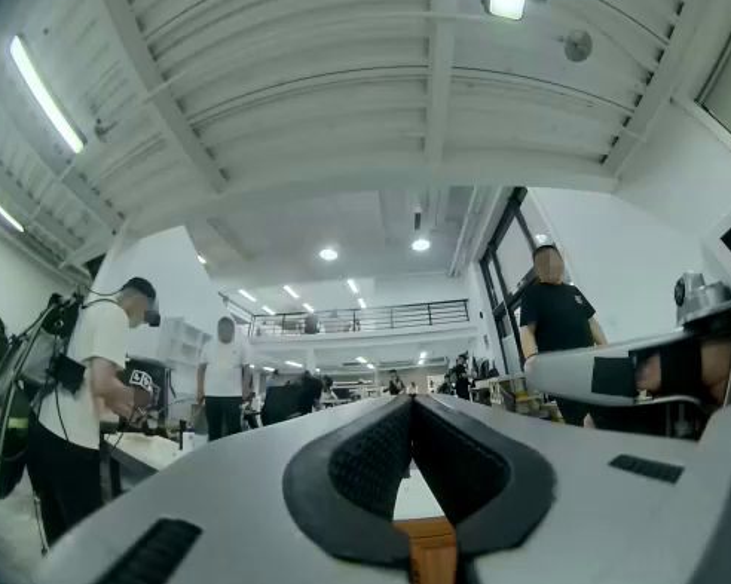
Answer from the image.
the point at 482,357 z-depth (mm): 5424
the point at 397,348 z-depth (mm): 6397
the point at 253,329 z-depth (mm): 6693
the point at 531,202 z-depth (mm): 3214
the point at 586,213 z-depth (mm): 1792
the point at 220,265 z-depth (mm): 7624
